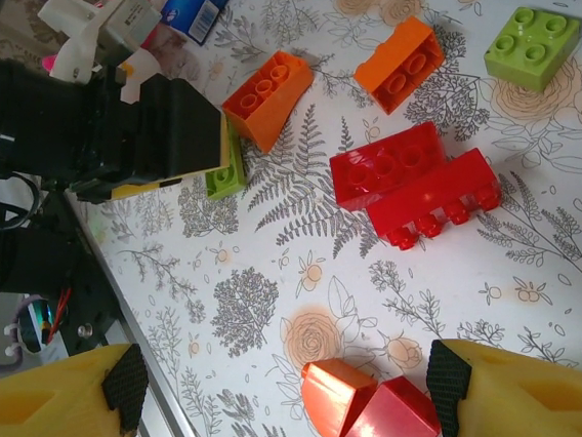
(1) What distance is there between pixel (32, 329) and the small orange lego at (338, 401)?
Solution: I get 37.5 centimeters.
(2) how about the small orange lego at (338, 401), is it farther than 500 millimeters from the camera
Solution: no
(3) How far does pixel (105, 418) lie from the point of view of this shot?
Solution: Somewhere near 7.4 centimeters.
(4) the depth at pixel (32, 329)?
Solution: Roughly 42.4 centimeters.
